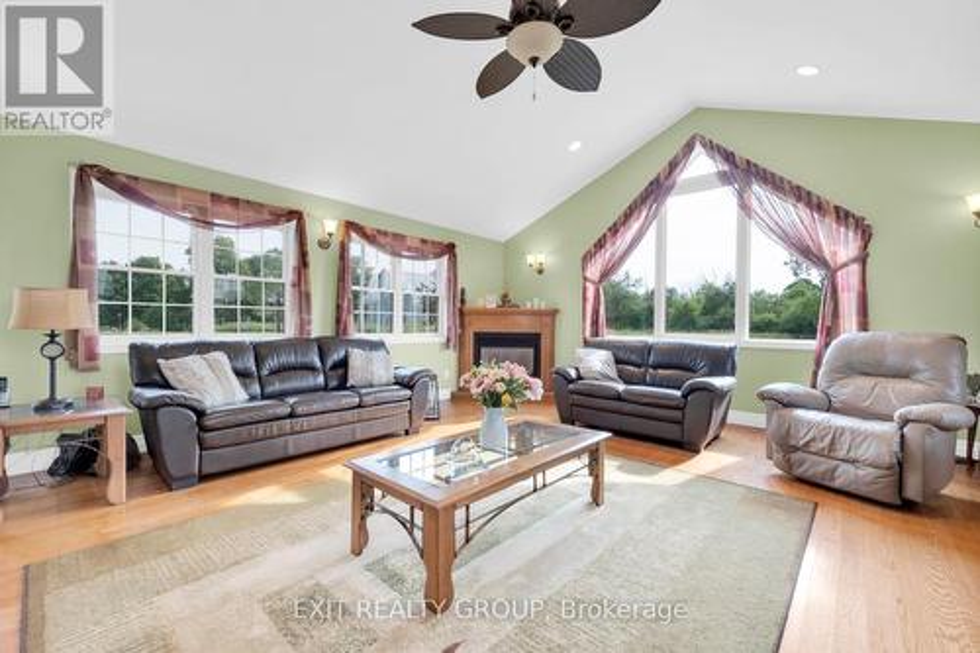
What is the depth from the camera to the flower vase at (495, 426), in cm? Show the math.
Edges: (493, 407), (493, 450)
Actual span across the line of sight ≈ 24.8 cm
Span in the image = 450 − 407 = 43 px
Focal length ≈ 450 px
Depth = focal length × actual span / span in the image = 450 × 24.8 / 43 = 259.5 cm
